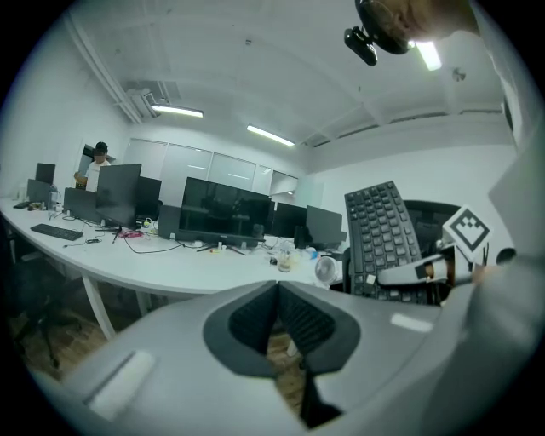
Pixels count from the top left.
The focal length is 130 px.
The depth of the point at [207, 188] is 0.80 m.
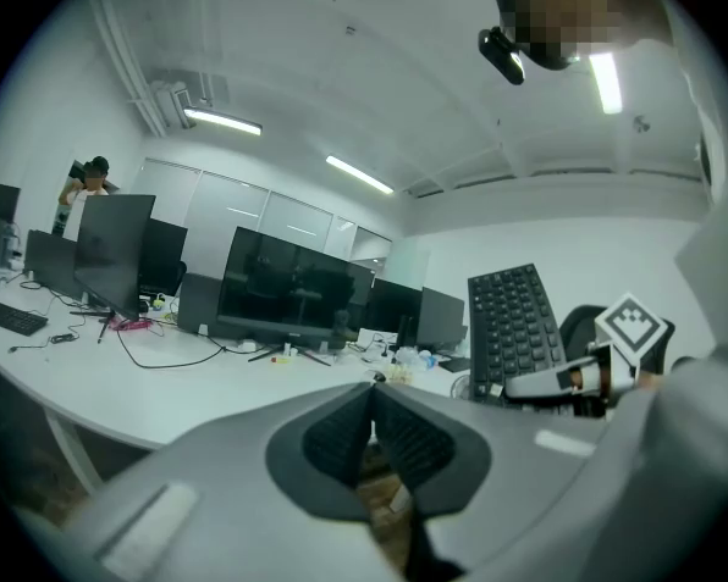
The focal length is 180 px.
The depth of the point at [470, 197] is 2.95 m.
